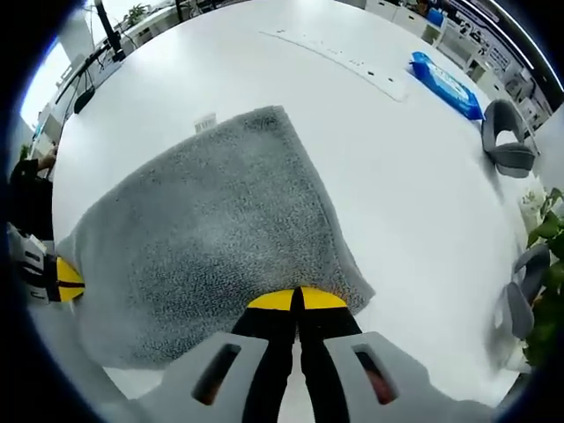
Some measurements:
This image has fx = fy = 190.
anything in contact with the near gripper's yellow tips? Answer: The yellow tips appear to be at the edge of the grey cloth.
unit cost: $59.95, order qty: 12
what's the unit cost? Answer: The unit cost is $59.95.
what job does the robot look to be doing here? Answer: It looks to be handling a grey cloth on a white table, maybe to fold or straighten it.
What's the z-distance of the spot at pixel <140, 181> from the camera? I need it in cm. Answer in JSON. Answer: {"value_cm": 13.5}
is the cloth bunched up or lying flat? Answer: Mostly lying flat
